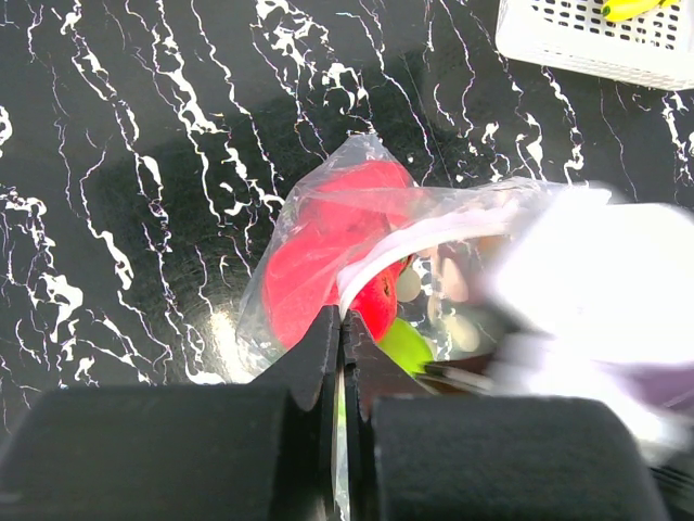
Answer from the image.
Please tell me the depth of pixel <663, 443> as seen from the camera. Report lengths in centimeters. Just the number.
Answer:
13.0
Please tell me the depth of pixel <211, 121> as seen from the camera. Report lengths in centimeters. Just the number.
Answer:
36.6
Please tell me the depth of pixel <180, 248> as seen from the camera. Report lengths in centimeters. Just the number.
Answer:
36.5
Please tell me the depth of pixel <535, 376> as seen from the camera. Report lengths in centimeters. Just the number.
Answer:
9.3
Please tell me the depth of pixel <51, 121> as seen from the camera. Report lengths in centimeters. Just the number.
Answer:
35.2
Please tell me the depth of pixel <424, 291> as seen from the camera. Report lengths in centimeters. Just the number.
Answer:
39.2
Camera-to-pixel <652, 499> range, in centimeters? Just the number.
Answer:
3.1
